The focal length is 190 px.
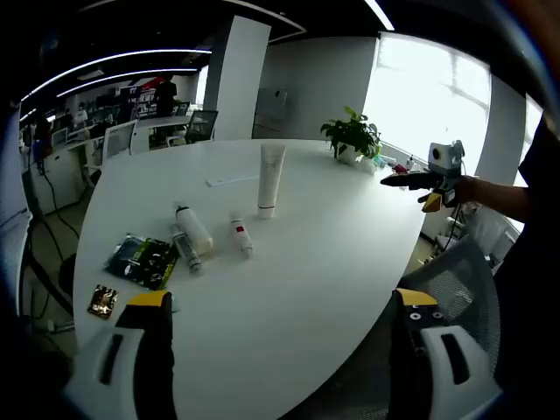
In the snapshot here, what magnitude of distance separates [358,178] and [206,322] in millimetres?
919

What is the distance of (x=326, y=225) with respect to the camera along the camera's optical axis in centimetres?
48.7

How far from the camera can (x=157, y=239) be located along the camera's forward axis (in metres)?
0.332

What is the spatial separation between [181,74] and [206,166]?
6.563 m

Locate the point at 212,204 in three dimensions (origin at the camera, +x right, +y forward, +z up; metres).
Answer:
(-0.195, 0.480, 0.016)

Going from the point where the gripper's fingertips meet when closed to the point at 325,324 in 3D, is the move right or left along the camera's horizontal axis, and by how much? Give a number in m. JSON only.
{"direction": "right", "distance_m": 0.069}

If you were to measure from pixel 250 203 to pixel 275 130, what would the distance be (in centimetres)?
335.4

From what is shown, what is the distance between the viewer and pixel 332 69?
2243 millimetres

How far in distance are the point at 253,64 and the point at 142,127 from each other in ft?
6.430

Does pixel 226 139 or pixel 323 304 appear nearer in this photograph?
pixel 323 304

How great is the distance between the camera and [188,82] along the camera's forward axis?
470.9 cm

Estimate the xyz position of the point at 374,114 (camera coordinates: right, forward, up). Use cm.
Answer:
(128.6, 213.3, 136.0)

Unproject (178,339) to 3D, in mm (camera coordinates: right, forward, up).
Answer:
(-150, 183, -183)

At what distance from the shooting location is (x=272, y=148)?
0.378m

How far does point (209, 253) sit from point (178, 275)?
0.080 m

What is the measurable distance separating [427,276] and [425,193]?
1.047 metres

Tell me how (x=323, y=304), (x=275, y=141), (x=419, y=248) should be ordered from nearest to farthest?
(x=323, y=304) → (x=275, y=141) → (x=419, y=248)

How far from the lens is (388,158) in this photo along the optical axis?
1480 mm

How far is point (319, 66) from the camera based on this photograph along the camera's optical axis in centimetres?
236.2

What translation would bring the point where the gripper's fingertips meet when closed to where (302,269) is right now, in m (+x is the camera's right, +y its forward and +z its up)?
(0.040, 0.222, -0.064)

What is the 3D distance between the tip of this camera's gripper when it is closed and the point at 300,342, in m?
0.174

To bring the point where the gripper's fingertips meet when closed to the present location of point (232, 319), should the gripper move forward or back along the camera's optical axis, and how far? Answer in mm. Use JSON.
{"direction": "forward", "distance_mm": 110}

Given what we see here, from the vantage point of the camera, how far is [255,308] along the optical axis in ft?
0.848

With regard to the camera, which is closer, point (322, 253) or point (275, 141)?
point (322, 253)

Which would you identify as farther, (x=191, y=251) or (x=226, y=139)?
(x=226, y=139)

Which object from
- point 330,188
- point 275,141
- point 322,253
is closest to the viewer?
point 322,253

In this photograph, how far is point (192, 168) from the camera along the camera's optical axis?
0.671 meters
